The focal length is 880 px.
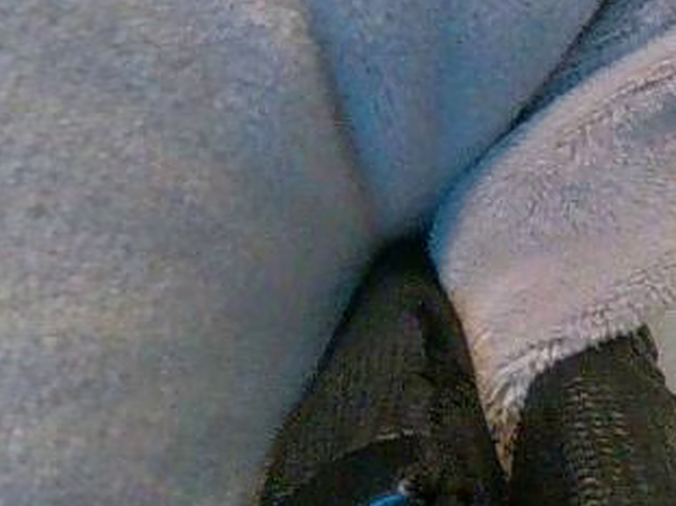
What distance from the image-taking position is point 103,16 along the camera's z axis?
0.062 metres

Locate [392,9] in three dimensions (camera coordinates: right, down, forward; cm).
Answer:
(0.4, -2.0, 7.1)

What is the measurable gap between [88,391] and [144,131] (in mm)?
20

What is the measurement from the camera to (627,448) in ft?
0.209

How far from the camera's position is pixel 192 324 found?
73 millimetres

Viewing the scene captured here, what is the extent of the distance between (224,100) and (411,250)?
2.7 cm

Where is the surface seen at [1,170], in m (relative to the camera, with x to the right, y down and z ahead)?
(-0.023, -0.006, 0.063)

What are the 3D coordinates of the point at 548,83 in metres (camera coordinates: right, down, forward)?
(0.019, -0.016, 0.079)

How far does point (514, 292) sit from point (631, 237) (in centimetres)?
1.2

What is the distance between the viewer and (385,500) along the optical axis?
61 mm

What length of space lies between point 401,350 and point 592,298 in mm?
17

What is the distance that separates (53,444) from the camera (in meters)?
0.069

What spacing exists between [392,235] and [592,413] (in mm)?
29

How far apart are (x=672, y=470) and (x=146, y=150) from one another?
0.147 feet

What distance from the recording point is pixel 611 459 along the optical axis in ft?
0.207

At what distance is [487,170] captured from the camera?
80mm

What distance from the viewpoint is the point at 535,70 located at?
0.253ft

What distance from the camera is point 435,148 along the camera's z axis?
8.1cm
